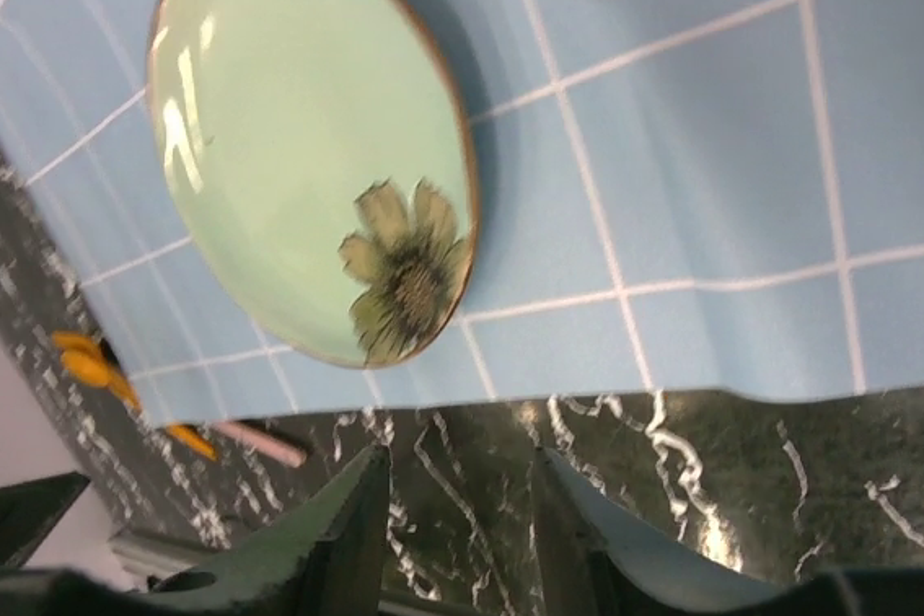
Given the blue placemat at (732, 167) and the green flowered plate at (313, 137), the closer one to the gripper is the blue placemat.
